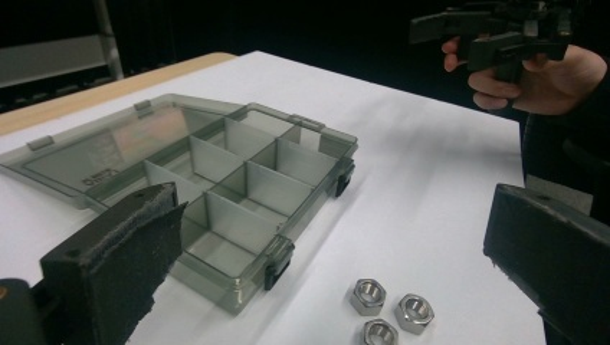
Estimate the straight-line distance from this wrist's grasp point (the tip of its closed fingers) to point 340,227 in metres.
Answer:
0.16

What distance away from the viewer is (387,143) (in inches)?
15.77

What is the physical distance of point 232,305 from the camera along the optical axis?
0.19 meters

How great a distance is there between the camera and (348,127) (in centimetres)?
42.1

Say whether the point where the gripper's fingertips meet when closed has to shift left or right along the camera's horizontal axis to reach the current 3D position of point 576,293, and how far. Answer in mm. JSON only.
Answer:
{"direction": "right", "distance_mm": 49}

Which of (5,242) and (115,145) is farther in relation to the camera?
(115,145)

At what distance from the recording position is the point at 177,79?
483 millimetres

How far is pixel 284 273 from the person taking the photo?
0.744 feet

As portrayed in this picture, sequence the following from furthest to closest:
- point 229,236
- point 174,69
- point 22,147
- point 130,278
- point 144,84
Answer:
point 174,69, point 144,84, point 22,147, point 229,236, point 130,278

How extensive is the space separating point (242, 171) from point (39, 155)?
203mm

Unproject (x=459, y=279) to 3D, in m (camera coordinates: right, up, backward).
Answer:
(0.120, -0.083, -0.241)

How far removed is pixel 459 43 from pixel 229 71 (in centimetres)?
35.8

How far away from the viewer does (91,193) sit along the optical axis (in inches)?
8.46

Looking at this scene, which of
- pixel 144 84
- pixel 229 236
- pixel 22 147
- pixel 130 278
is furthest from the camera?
pixel 144 84

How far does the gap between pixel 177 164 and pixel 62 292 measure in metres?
0.27

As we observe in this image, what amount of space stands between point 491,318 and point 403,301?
0.227ft

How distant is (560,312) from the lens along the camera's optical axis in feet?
0.23

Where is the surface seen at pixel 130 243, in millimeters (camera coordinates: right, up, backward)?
(-35, -14, -62)

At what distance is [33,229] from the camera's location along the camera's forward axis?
0.23 m

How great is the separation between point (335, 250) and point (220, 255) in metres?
0.09

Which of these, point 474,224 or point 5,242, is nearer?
point 5,242

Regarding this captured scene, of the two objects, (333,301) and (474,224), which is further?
(474,224)

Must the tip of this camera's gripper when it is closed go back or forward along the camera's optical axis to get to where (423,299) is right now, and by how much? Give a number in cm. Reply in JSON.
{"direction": "forward", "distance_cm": 9.3}

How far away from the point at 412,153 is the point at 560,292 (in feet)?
1.08

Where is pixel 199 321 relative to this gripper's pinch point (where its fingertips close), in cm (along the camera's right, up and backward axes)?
(-7.5, -8.4, -7.8)

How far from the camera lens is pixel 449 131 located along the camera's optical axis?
44.7 centimetres

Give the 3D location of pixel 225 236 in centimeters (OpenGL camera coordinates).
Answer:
(-6.2, -4.9, -24.1)
